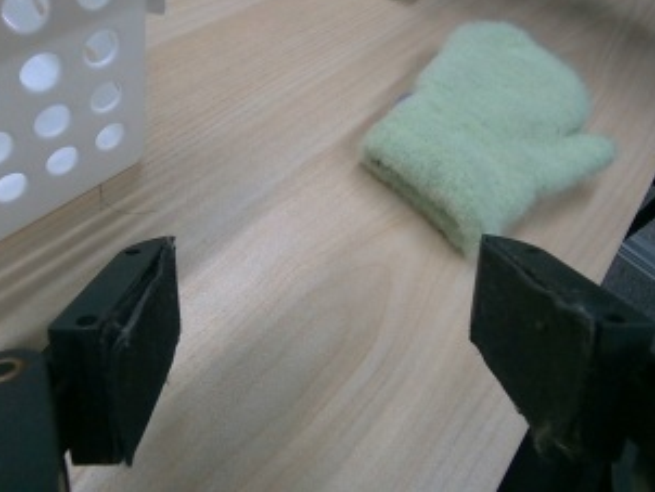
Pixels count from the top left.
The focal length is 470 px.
Query: is the plain pale green fuzzy mitten at (x=478, y=148) more than 50 mm across
a: No b: Yes
Result: b: Yes
Query: With the gripper camera fixed, should the plain pale green fuzzy mitten at (x=478, y=148) be shifted right or left to centre it horizontally?
a: right b: left
Result: b: left
